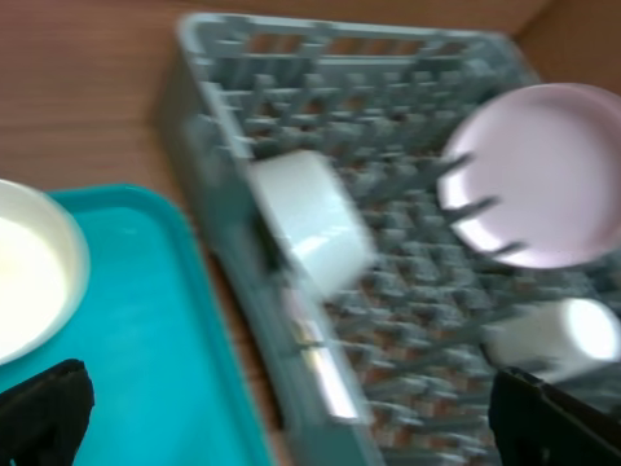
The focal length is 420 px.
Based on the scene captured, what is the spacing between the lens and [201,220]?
352 millimetres

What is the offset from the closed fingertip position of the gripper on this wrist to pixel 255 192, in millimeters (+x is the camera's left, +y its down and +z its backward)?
(32, -62, -189)

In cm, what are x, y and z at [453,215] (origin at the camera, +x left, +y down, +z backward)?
(-16.1, -2.0, -48.3)

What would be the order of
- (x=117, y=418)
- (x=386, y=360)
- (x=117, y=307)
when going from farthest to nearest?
(x=386, y=360)
(x=117, y=307)
(x=117, y=418)

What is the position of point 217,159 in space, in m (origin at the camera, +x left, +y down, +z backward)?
(0.071, -0.056, -0.319)

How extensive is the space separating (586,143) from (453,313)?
21.5 cm

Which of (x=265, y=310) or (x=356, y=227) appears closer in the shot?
(x=356, y=227)

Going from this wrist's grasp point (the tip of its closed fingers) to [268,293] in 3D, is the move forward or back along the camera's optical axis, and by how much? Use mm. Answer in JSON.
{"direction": "forward", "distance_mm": 210}

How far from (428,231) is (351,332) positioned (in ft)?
0.552

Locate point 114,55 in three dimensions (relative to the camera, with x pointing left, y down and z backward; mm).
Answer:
(193, -175, -403)

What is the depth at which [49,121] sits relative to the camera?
342 mm

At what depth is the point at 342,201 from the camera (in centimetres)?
27.5

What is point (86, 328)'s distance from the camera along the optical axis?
11.32 inches

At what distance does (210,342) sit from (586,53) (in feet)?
2.765

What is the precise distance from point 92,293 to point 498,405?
28.7cm

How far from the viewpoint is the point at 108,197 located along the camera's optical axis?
0.326 metres

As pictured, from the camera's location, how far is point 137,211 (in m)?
0.341

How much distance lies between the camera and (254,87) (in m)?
0.425

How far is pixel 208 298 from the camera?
1.071 ft

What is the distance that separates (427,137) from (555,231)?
18.3 cm

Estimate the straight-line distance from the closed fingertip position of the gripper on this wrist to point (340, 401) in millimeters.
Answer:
185

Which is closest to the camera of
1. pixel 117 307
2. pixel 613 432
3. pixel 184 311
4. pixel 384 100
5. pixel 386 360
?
pixel 613 432

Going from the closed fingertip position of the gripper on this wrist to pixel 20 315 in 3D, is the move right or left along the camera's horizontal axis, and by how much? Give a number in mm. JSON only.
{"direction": "left", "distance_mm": 175}

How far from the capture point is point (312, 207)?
26.8cm

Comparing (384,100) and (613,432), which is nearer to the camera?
(613,432)

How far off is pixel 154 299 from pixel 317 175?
0.159m

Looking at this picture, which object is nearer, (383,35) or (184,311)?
(184,311)
